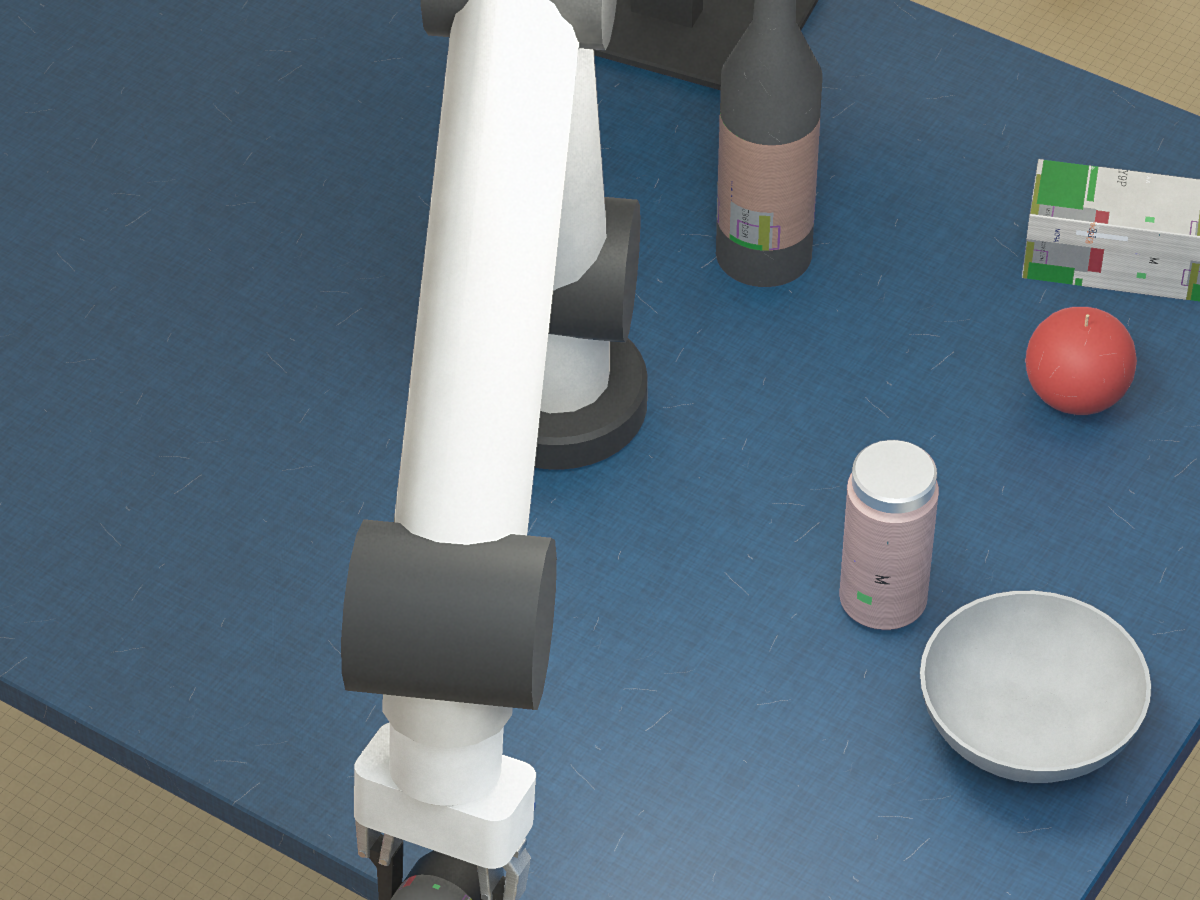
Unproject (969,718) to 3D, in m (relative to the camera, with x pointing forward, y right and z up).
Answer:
(2.396, 0.257, -0.187)

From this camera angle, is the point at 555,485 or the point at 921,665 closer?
the point at 921,665

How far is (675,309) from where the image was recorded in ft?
8.768

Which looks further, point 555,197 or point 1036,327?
point 1036,327

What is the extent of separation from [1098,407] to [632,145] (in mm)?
469

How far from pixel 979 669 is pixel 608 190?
22.18 inches

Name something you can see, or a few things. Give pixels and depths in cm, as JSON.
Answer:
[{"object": "jar", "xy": [888, 534], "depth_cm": 237.3}]

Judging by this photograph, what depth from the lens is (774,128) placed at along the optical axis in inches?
100.97

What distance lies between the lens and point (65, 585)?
2487 millimetres

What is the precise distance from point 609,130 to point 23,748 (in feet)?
3.546

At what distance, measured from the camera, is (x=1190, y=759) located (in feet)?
11.479

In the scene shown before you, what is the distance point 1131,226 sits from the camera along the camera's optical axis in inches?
103.68

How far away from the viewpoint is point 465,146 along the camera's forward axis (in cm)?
207.8

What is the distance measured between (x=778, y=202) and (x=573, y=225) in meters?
0.295

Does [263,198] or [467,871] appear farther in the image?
[263,198]

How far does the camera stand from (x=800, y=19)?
2.887 metres

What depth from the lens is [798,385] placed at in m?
2.618

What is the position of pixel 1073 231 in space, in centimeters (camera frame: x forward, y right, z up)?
(264.7, 36.4, 16.8)
